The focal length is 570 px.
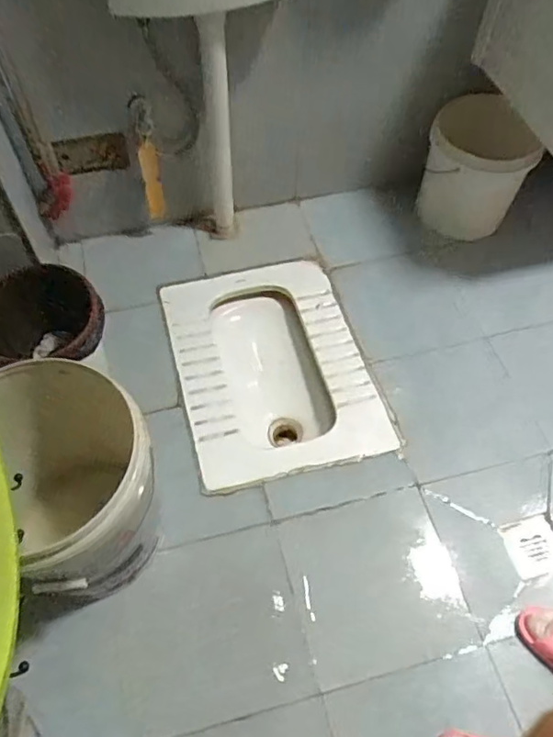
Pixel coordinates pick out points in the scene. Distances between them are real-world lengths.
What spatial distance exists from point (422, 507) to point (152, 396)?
23.89 inches

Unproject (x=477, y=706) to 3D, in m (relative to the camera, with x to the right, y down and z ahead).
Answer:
(0.336, 0.567, 0.967)

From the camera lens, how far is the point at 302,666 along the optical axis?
39.14 inches

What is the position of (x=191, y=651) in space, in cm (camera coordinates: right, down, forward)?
(-15.0, 49.8, 99.7)

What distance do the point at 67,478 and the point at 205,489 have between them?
270mm

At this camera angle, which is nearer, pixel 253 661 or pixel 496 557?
pixel 253 661

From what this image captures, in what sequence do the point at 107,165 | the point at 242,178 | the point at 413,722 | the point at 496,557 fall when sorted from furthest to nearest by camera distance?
the point at 242,178, the point at 107,165, the point at 496,557, the point at 413,722

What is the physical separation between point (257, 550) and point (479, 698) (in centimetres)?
45.0

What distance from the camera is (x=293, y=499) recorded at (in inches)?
45.14

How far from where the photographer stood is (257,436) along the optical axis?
1334mm

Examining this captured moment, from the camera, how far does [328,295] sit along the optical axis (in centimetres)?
140.8

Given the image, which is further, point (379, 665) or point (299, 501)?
point (299, 501)

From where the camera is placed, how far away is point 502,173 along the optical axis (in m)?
1.369

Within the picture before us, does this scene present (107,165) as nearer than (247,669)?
No

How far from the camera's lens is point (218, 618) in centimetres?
102.9

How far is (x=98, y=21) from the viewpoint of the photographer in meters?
1.011

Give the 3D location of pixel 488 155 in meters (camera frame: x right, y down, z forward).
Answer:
(0.485, -0.489, 1.316)

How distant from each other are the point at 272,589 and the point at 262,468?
0.239 metres

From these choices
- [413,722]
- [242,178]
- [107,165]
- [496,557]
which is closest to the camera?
[413,722]

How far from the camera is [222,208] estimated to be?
1494mm

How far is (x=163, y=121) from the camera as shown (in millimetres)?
1215

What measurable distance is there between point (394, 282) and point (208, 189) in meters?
0.518

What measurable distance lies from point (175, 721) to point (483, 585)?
1.976ft
